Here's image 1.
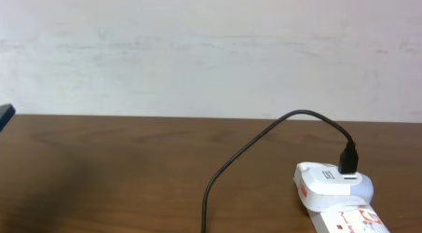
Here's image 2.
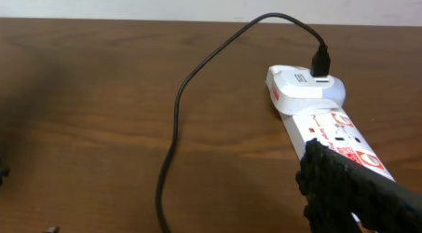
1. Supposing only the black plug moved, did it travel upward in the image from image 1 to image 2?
yes
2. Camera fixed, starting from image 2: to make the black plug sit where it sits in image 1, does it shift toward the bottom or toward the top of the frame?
toward the bottom
